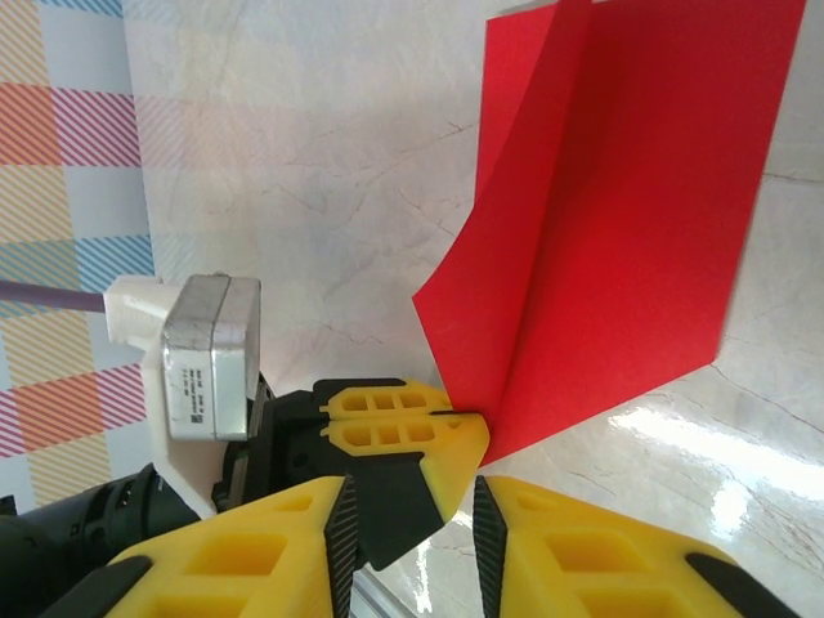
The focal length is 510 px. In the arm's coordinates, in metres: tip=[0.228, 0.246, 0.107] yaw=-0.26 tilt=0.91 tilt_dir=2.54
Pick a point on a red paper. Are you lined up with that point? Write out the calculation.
Red paper: pixel (580, 290)
Where the gripper would land, going straight down: (659, 385)
Offset right in the image ≈ -0.029 m
Offset up in the image ≈ 0.026 m
Image right, in the arm's axes = (cos(yaw), sin(yaw)) = (cos(-0.26), sin(-0.26)) = (0.966, -0.257)
Image up, in the arm's axes = (-sin(yaw), cos(yaw)) = (0.257, 0.966)
Move = offset right × image right + offset up × image up = -0.029 × (0.966, -0.257) + 0.026 × (0.257, 0.966) = (-0.021, 0.033) m
Goal = tip + move = (0.228, 0.246) + (-0.021, 0.033) = (0.207, 0.279) m
Distance to move = √((-0.021)² + 0.033²) = 0.039 m
Lined up (within 0.02 m)? 0.039 ≥ 0.02, so no
